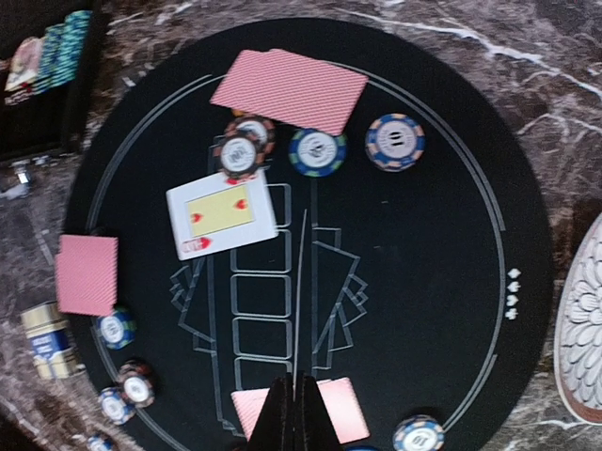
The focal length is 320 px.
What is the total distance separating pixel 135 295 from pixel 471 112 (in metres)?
0.335

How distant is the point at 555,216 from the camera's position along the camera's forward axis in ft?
0.669

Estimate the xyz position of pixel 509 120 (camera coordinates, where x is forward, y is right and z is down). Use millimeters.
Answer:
(214, 178, -87)

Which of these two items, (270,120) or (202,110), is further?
(202,110)

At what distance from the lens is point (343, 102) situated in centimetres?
23.3

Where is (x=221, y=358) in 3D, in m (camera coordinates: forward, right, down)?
(0.256, -0.061, 0.113)

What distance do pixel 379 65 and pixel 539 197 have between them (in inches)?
6.69

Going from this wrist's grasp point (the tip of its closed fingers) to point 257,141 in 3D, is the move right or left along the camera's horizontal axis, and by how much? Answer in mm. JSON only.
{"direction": "left", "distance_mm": 27}

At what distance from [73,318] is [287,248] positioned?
0.857 ft

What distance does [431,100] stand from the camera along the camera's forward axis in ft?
0.743

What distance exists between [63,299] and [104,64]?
0.269 meters

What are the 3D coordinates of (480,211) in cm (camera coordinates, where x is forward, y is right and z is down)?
(21.7, 14.3, -1.1)

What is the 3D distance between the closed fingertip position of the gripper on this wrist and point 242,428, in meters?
0.211

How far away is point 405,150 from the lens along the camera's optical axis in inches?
8.42

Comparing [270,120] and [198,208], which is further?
[198,208]

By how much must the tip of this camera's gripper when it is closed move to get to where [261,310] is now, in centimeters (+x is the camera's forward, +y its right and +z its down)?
(15.6, -2.5, 1.5)

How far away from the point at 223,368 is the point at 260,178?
0.165 metres

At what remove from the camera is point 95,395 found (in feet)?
0.956

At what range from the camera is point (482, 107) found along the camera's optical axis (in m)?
0.217

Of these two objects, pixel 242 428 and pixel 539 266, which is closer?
pixel 539 266

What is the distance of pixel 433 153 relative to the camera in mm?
226

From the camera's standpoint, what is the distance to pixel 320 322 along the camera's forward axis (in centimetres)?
24.0

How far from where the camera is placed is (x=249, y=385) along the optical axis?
25.1cm

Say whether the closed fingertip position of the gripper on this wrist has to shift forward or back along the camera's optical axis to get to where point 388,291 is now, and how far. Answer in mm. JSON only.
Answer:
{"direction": "forward", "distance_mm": 137}

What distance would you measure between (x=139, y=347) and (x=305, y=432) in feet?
0.886
